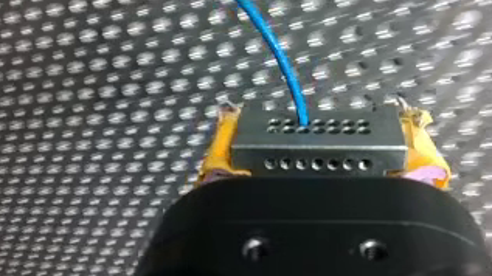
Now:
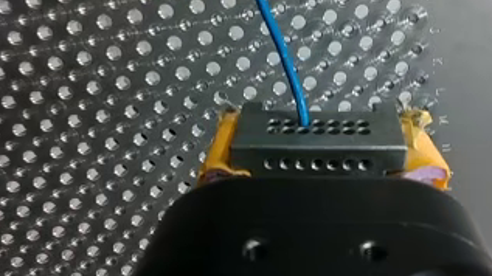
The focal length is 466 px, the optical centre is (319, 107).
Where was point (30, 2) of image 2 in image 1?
out of view
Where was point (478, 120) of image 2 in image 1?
out of view
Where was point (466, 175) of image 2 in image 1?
out of view
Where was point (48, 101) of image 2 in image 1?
out of view
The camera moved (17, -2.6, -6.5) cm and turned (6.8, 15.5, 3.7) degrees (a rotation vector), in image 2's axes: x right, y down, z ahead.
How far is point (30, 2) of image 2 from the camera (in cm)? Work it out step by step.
Same point in image 1: out of view, so can't triangulate
Estimated depth ≈ 29.5 cm
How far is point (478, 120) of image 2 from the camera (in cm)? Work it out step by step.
Same point in image 1: out of view, so can't triangulate
Estimated depth ≈ 34.0 cm
